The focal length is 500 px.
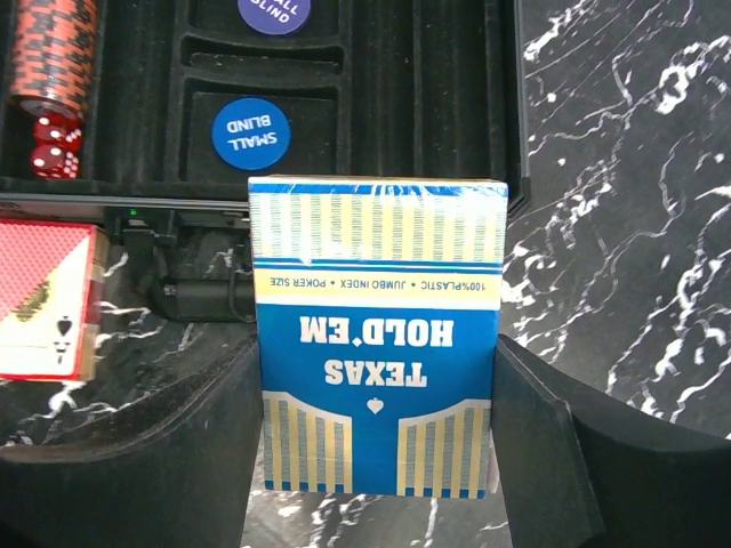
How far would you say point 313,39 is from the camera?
1.056ft

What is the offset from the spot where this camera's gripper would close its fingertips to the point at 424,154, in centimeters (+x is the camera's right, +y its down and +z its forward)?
(3.5, -9.8, 17.2)

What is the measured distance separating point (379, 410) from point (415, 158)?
0.210m

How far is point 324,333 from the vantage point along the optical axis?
0.431ft

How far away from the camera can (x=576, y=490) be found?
0.249ft

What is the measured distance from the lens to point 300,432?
13.8cm

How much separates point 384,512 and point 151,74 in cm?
31.2

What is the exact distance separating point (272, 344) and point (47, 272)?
222mm

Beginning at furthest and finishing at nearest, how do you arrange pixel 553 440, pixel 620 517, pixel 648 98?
1. pixel 648 98
2. pixel 553 440
3. pixel 620 517

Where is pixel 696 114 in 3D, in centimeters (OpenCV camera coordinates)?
(25.1, -12.1, 36.3)

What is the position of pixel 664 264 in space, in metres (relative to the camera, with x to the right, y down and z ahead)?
(0.213, -0.007, 0.343)

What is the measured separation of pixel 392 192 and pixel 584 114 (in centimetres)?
29.5

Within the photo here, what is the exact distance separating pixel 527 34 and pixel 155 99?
0.867 feet

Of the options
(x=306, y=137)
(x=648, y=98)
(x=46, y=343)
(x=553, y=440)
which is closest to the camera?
(x=553, y=440)

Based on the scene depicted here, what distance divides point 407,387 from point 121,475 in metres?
0.081

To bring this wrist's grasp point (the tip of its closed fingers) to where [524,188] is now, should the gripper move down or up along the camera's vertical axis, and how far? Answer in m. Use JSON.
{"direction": "up", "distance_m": 0.071}

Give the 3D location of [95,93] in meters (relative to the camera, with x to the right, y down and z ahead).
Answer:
(-0.159, -0.107, 0.298)

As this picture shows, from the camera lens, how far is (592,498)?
7.0 centimetres

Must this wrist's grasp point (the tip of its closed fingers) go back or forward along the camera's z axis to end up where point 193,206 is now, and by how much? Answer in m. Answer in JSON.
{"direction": "forward", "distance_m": 0.120}

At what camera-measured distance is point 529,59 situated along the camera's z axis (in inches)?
14.10

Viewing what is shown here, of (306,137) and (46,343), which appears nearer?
(46,343)

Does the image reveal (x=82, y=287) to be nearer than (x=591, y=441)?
No

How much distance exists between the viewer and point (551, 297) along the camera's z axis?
332 millimetres

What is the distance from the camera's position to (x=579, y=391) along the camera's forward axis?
0.093 metres

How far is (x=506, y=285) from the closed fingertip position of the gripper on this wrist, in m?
0.204

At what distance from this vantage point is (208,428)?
9.4 centimetres

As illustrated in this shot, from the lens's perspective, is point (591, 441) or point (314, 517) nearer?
point (591, 441)
